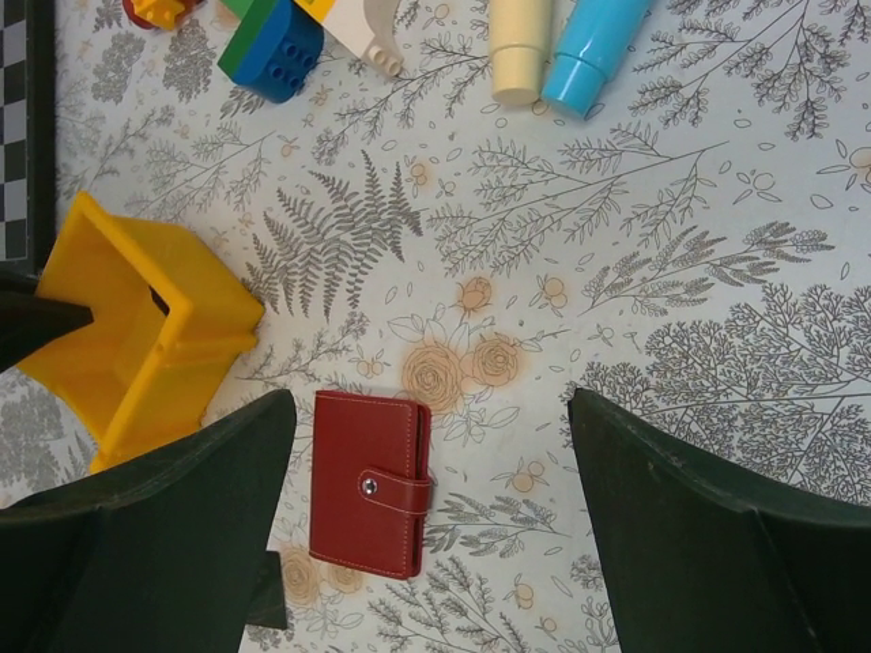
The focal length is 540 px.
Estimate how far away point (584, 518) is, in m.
0.28
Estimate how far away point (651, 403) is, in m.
0.26
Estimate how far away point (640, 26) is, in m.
0.26
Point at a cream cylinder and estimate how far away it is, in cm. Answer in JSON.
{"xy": [519, 21], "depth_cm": 26.1}
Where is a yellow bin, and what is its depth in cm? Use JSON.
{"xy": [140, 373], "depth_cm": 31.4}
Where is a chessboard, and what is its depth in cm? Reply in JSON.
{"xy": [25, 27], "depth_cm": 47.4}
